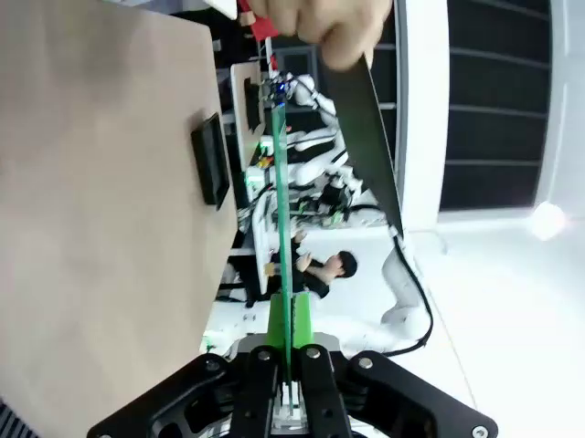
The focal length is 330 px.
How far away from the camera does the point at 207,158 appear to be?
2.084 ft

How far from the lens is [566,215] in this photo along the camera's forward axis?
4.14 m

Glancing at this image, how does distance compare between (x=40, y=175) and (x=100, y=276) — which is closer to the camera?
(x=40, y=175)

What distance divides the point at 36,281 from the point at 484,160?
5.73 metres

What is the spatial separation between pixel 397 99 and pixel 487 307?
10.177 feet

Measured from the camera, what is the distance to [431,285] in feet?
12.93

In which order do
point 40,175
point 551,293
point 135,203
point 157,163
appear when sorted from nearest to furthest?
point 40,175, point 135,203, point 157,163, point 551,293

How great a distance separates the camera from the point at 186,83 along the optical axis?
0.58 meters

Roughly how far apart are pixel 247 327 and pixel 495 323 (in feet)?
11.32

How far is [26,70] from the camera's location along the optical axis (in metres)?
0.18

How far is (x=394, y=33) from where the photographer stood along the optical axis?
3919 millimetres

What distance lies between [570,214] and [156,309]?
594.8 cm

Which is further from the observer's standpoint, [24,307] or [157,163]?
[157,163]

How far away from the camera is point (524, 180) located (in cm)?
484.8

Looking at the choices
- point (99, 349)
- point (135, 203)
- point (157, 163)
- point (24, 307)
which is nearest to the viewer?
point (24, 307)

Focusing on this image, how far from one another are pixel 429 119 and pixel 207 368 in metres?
4.89

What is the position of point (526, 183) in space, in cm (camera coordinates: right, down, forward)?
(419.4, -72.0, 488.1)

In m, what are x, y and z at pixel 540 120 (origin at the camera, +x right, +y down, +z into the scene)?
(4.172, -1.733, 4.258)

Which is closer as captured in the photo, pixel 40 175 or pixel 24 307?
pixel 24 307

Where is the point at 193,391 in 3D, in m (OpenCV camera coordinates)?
(-0.030, 0.051, 0.089)

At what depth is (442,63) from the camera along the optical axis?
3871mm

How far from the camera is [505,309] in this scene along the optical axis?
3326 mm

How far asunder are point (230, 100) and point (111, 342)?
1.72 m
